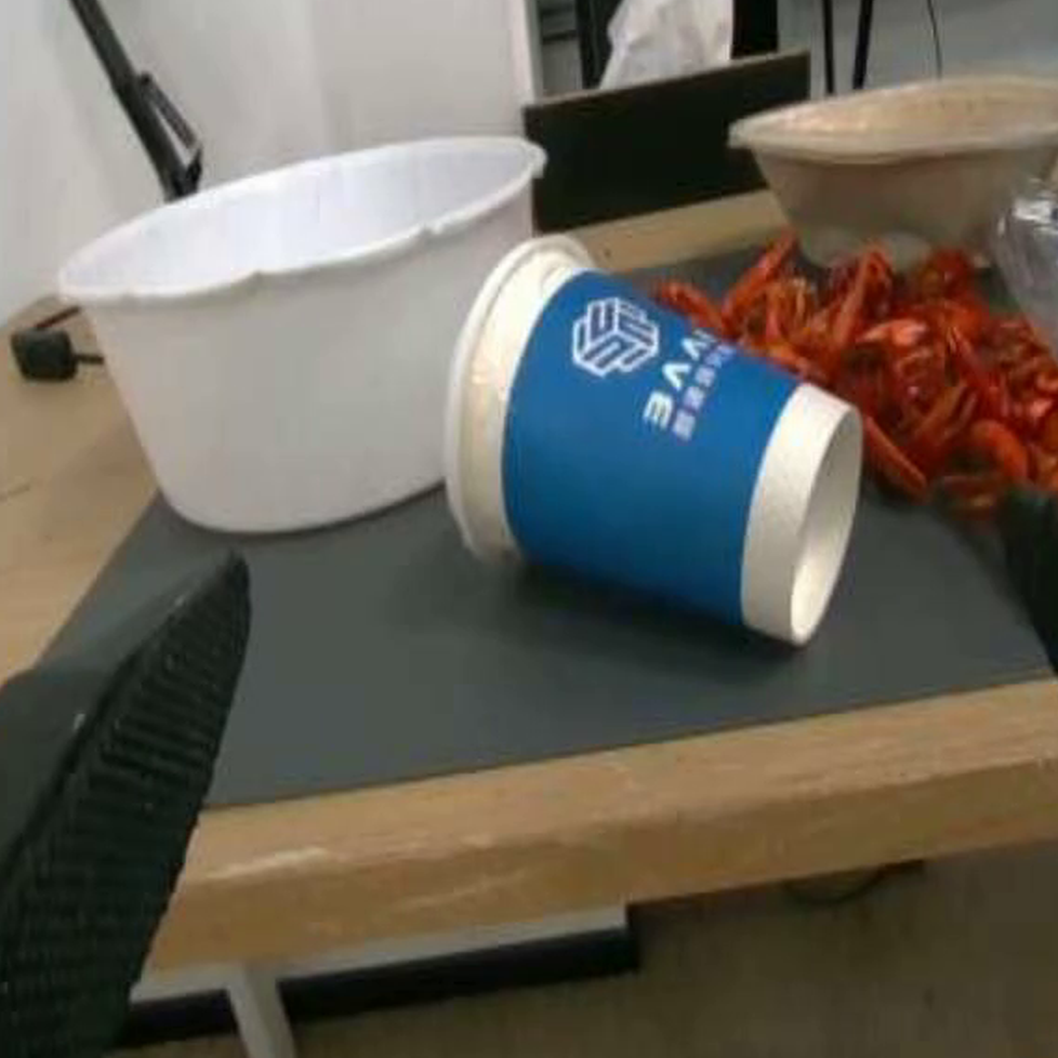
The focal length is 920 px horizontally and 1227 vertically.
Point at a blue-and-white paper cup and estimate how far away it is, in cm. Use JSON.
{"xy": [646, 454], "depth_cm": 26.6}
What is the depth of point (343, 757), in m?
0.275
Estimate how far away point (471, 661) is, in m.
0.301
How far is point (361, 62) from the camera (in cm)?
76.0
